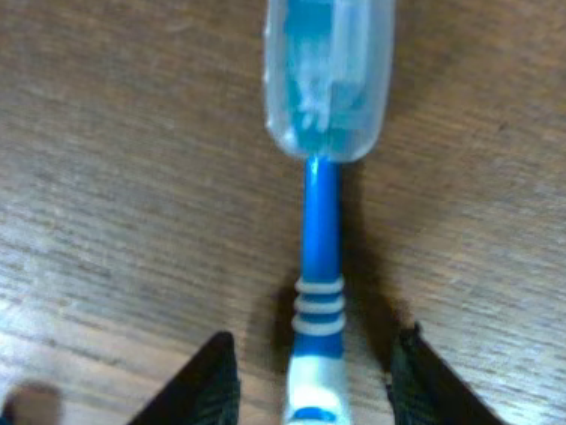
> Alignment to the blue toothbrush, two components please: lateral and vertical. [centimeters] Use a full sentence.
Pointing the fingers straight at the blue toothbrush calls for a shift of 0.2 centimetres to the right and 6.2 centimetres up.
